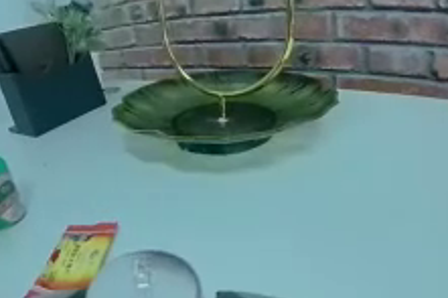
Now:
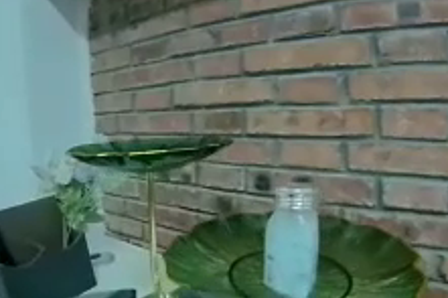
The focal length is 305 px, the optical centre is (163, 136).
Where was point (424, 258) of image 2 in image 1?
[416, 55]
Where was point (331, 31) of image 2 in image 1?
out of view
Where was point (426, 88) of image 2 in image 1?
out of view
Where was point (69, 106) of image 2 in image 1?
out of view
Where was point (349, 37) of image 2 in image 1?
out of view
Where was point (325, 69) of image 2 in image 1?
out of view
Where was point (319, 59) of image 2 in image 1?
out of view
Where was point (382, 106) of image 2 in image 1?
out of view
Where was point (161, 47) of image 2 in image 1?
out of view
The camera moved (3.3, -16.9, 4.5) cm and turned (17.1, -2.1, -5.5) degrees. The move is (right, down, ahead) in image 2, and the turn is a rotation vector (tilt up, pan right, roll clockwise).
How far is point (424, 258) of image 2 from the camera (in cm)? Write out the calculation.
In image 1: (416, 55)
Lens distortion: too large to triangulate
Estimated depth ≈ 39.9 cm
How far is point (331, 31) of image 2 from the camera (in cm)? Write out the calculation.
In image 1: out of view, so can't triangulate
Estimated depth ≈ 47.2 cm
